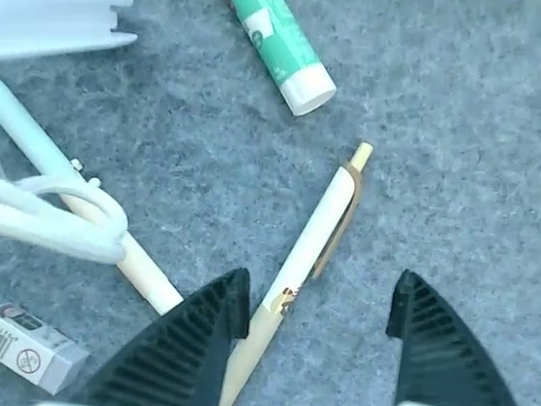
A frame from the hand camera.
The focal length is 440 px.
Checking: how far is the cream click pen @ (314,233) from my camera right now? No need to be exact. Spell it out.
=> Eighteen centimetres
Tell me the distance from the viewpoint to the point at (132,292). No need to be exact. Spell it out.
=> Nineteen centimetres
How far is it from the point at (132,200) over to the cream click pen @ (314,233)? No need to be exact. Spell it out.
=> Eight centimetres
